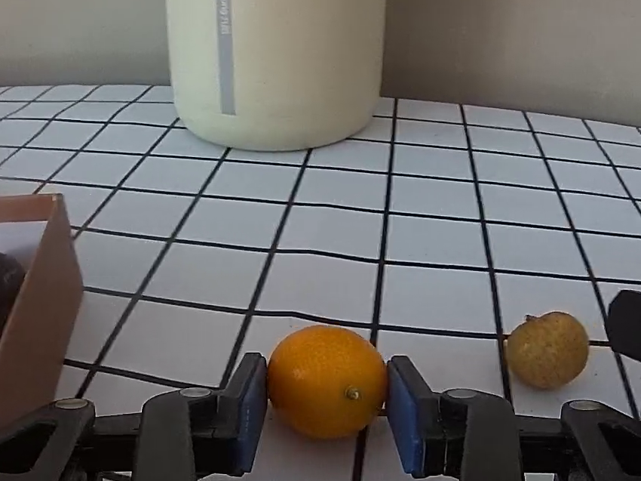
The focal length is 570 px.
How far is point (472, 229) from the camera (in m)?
0.264
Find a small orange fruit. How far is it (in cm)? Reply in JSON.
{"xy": [326, 380], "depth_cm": 13.9}
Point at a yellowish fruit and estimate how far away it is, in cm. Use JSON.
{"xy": [547, 350], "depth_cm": 17.0}
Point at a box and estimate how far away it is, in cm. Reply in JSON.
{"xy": [31, 316], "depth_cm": 15.6}
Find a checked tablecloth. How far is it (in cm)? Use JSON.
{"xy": [479, 226], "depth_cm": 26.6}
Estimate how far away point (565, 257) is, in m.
0.247
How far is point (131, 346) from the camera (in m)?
0.195
